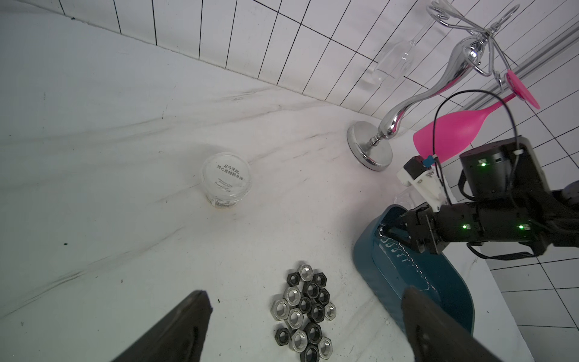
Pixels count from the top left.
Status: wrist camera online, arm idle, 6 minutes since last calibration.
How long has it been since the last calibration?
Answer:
6 minutes
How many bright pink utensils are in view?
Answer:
There is one bright pink utensil.
Tell me the distance from the viewpoint to the teal storage box at (364, 266).
Answer:
36.1 centimetres
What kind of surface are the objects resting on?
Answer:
A white surface with grey marble-like veins
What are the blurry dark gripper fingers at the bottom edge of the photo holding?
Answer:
They don't appear to be holding anything.
